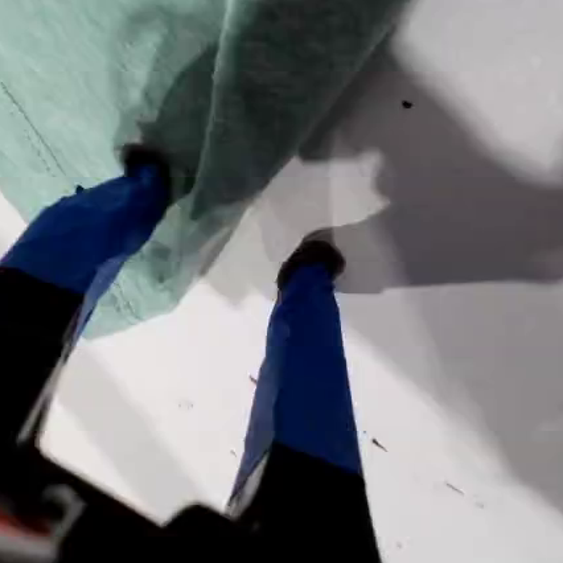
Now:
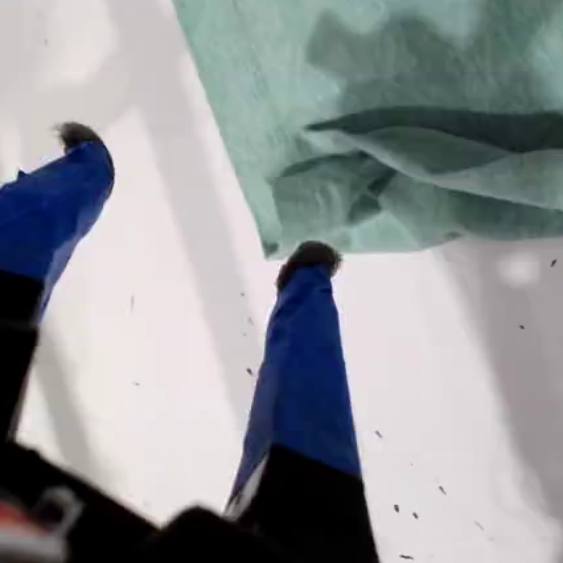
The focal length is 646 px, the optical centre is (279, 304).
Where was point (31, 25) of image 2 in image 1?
out of view
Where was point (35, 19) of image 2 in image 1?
out of view
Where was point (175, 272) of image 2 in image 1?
out of view
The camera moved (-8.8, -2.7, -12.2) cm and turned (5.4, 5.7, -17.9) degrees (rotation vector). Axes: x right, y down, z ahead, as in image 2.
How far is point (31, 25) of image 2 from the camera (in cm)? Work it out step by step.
Match in image 1: out of view, so can't triangulate
Estimated depth ~ 32.6 cm
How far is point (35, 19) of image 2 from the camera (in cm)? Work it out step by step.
Match in image 1: out of view, so can't triangulate
Estimated depth ~ 32.3 cm
